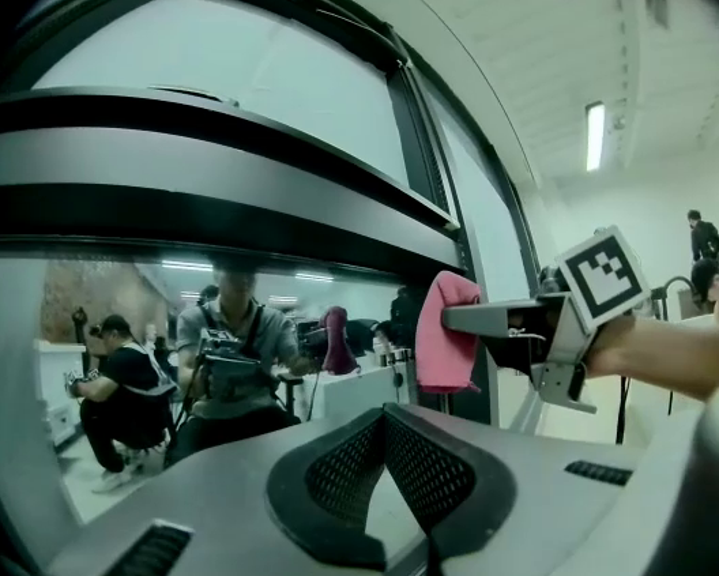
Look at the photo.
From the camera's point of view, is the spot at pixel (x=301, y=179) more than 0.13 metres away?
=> Yes.
